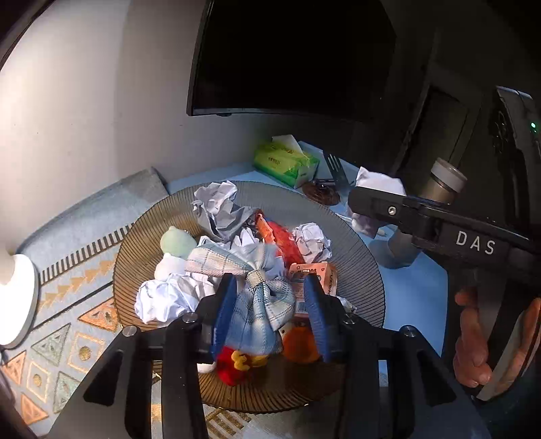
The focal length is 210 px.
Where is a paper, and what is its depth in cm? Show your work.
Pixel: (314, 247)
Edges: (299, 249), (325, 236)
Span in pixels = sqrt((325 - 299)^2 + (249 - 236)^2) = 29 px
Physical span: about 3.4 cm
Depth = focal length * physical span / span in pixels = 210 * 3.4 / 29 = 24.6 cm
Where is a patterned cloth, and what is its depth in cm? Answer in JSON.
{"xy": [265, 304], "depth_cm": 12.8}
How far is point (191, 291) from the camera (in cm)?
13.6
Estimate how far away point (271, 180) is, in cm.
47.7
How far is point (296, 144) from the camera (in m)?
0.469
